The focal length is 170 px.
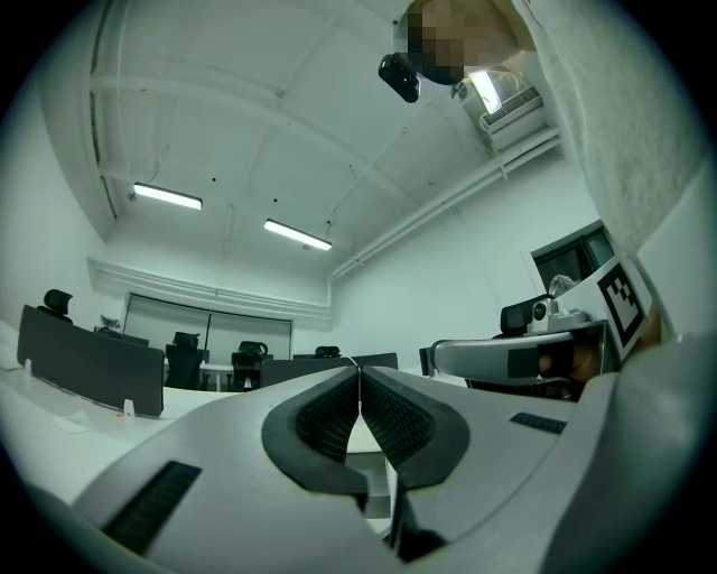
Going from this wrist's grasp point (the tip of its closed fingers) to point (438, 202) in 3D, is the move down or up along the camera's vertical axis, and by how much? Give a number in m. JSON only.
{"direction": "up", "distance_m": 1.335}

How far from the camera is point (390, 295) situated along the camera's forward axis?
3.24m

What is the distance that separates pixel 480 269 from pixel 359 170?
2.32 metres

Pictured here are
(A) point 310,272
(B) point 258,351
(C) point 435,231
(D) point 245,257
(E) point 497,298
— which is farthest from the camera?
(A) point 310,272

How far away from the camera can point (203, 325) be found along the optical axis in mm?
2732

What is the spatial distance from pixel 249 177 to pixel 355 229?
2.25 metres

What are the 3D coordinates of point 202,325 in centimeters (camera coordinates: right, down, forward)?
(-317.6, 80.6, 271.6)

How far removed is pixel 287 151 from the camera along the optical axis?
6.455 feet

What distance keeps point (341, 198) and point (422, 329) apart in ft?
8.51

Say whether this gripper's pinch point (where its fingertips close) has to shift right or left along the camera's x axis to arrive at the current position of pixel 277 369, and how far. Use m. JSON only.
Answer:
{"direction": "left", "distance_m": 0.341}

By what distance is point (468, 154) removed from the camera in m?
2.04

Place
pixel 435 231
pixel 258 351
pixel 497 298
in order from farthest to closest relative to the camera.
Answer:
pixel 435 231, pixel 258 351, pixel 497 298

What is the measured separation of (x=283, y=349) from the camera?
3629mm

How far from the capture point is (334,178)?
249.0 cm

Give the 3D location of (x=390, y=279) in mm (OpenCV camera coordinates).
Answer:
(638, -129, 3315)

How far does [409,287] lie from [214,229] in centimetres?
410.3

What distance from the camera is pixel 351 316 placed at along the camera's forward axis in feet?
12.88

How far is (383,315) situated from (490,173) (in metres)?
2.91

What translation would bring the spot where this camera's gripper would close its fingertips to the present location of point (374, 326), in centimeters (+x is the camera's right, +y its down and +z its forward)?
(32.7, 76.2, 324.2)

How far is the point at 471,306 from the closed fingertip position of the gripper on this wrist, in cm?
257.2

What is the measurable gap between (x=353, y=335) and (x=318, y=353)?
1056 millimetres

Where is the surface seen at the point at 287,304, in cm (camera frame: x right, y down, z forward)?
(-151.1, 38.9, 347.7)

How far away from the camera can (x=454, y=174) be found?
7.894 ft

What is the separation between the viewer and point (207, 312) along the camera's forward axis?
9.400 ft

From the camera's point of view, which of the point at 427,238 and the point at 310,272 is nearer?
the point at 427,238

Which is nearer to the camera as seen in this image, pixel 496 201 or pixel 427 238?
pixel 496 201
